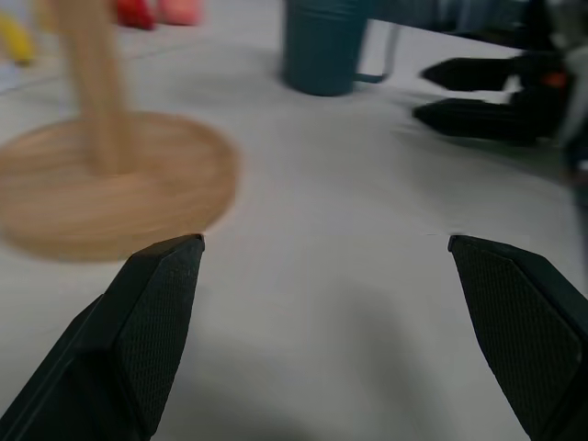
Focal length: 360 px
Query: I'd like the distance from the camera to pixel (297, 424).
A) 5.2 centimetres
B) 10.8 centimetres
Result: B
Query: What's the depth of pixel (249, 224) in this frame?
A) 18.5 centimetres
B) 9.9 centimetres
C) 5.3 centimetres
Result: A
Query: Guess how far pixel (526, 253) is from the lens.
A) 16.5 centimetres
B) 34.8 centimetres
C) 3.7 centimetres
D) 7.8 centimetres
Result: D
